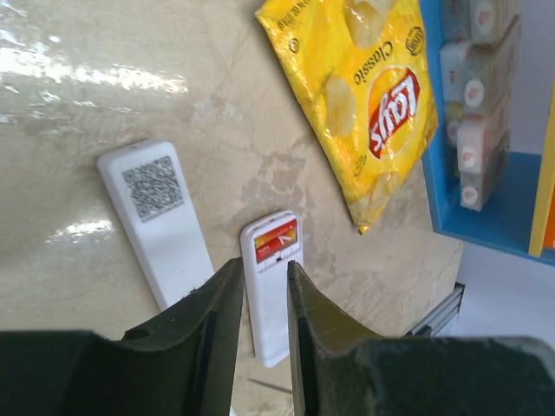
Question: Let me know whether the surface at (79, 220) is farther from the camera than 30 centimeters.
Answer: No

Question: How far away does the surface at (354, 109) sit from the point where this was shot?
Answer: Approximately 28.5 centimeters.

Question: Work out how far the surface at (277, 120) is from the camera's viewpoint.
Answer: The surface at (277, 120) sits about 24.9 centimeters away.

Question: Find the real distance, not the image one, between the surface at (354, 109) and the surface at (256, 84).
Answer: About 9.7 centimeters, straight-line.

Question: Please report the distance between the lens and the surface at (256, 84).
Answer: Around 22.7 centimeters.

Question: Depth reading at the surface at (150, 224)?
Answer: 17.4 centimeters.

